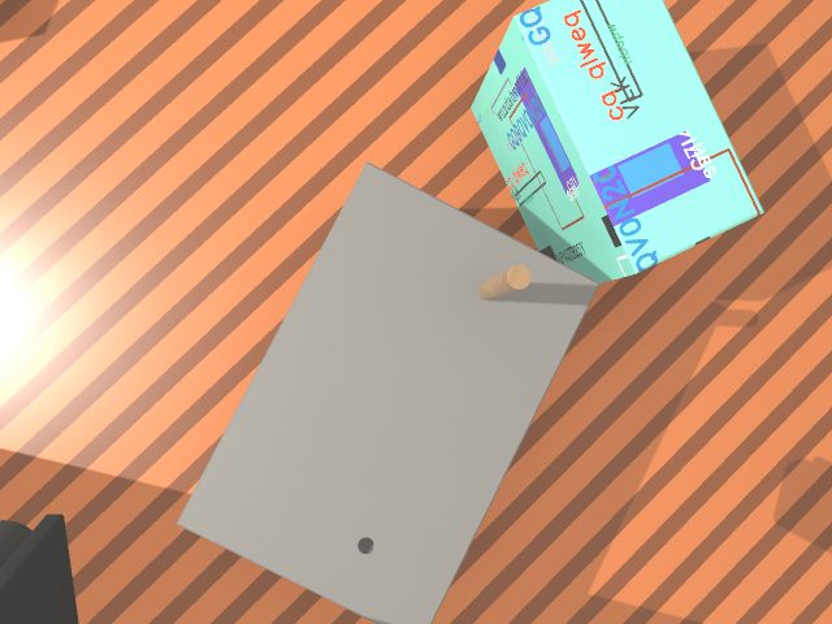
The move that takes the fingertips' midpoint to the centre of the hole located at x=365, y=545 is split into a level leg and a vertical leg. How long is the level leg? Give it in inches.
1.2 inches
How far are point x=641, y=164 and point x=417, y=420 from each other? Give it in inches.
3.6 inches
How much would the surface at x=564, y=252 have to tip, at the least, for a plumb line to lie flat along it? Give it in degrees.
0 deg
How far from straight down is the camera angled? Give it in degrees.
5 deg
